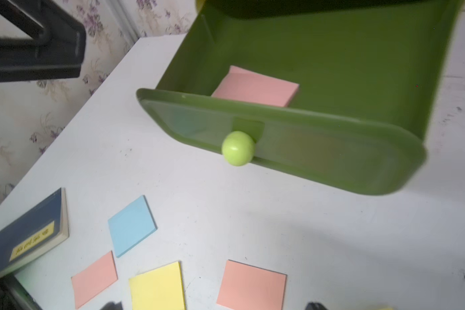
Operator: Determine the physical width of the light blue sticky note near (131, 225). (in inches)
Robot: 3.1
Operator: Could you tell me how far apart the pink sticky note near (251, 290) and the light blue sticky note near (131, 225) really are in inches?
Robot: 8.7
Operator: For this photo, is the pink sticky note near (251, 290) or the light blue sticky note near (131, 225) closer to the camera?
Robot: pink sticky note
